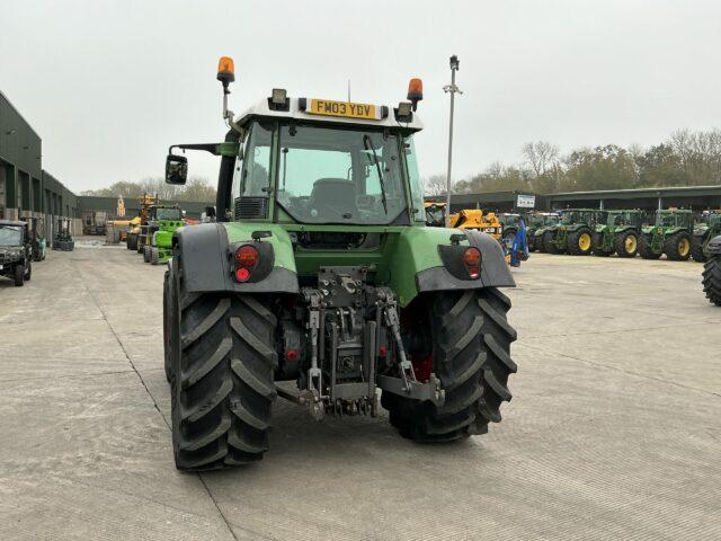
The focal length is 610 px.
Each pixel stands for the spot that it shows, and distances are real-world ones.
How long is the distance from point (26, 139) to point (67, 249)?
6.56m

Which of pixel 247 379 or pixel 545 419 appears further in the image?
pixel 545 419

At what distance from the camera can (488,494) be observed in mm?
3707

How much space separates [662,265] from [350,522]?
27283 millimetres

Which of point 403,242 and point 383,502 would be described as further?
point 403,242

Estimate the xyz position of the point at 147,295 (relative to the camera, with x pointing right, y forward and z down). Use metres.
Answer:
(-4.95, 14.23, 0.59)

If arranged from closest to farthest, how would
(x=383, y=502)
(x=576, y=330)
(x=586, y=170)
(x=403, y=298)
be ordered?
1. (x=383, y=502)
2. (x=403, y=298)
3. (x=576, y=330)
4. (x=586, y=170)

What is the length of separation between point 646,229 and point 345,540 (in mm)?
32812

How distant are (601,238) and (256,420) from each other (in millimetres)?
33576

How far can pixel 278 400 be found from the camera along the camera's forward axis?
565cm

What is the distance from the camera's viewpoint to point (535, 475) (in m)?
4.05

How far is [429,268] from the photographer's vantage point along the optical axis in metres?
4.20

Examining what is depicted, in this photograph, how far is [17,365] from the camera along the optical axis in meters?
7.04

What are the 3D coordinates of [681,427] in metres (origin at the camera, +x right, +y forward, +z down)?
(2.69, 5.14, 1.32)

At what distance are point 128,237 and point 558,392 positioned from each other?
32.9m

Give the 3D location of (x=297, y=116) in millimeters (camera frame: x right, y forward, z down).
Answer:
(-456, 4473, -1121)

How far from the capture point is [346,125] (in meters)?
4.69

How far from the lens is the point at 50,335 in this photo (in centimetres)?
906

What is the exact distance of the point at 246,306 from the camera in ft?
12.7

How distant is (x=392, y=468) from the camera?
4.07m

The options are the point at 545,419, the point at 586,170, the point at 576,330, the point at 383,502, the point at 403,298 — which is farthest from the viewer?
the point at 586,170

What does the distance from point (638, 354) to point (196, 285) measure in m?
6.62
